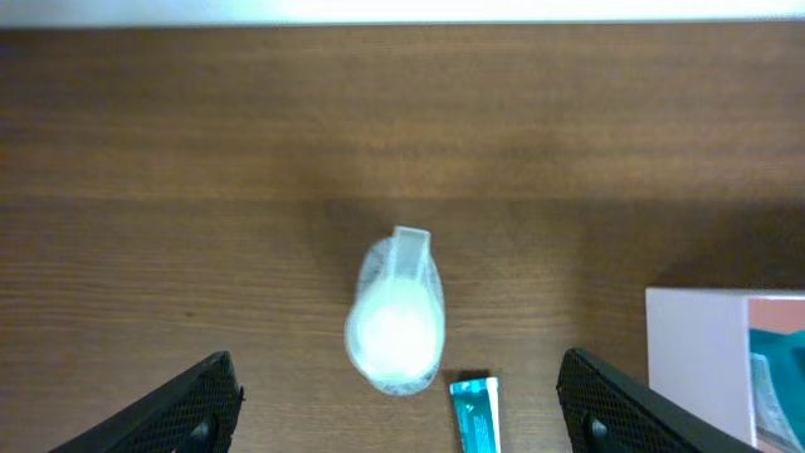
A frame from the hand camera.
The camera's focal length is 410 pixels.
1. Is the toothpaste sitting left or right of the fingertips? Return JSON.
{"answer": "right"}
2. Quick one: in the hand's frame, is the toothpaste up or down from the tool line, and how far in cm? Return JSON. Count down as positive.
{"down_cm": 16.7}
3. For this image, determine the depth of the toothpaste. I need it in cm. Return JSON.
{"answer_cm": 29.6}
